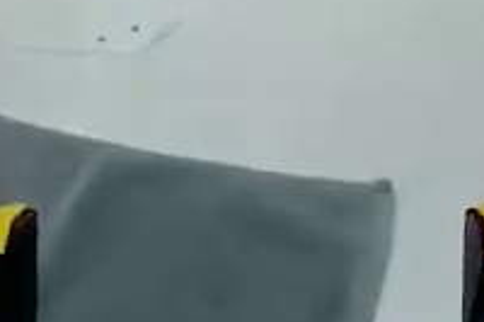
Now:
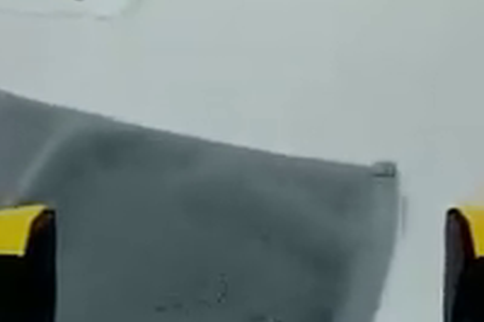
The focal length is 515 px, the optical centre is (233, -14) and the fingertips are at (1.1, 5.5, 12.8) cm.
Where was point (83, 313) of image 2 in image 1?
out of view
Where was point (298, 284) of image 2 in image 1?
[307, 291]
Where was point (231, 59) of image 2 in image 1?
[243, 93]
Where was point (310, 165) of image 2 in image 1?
[317, 184]
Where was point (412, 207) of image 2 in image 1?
[405, 219]
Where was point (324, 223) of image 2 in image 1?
[329, 235]
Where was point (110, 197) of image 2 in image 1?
[140, 218]
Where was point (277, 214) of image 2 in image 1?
[288, 228]
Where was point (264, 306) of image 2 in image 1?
[276, 311]
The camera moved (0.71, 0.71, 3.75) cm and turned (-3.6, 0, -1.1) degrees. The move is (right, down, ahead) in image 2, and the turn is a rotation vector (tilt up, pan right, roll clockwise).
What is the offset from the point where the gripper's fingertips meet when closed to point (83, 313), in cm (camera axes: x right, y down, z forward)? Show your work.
In image 1: out of view, so can't triangulate
Estimated depth ≈ 16.8 cm
Right of the camera ≈ -6.0 cm
Down from the camera ≈ 13.0 cm
Offset = (right, down, depth) - fingertips = (-6.0, 13.0, 16.8) - (1.1, 5.5, 12.8) = (-7.1, 7.5, 4.0) cm
Is that point where the fingertips would close? no
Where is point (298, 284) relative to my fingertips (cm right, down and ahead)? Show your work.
In image 1: (307, 291)
Lens distortion: too large to triangulate
Estimated depth ≈ 16.6 cm
Right of the camera ≈ 2.4 cm
Down from the camera ≈ 11.0 cm
Offset = (right, down, depth) - fingertips = (2.4, 11.0, 16.6) - (1.1, 5.5, 12.8) = (1.3, 5.5, 3.8) cm
Is that point where the fingertips would close? no
